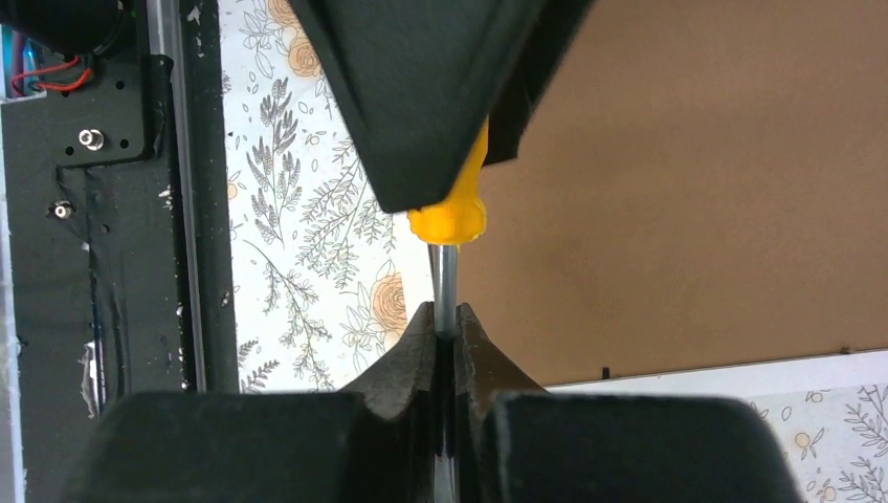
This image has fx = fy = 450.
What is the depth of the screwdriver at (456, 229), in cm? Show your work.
Real size ≈ 1.5 cm
Edge pixels: (410, 229), (482, 230)
Apparent size = √((482 - 410)² + (230 - 229)²) = 72 px
Distance = focal length · real size / apparent size = 450 · 1.5 / 72 = 9.4 cm
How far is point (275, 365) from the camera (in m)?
0.30
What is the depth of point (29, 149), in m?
0.31
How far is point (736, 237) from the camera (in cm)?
25.1
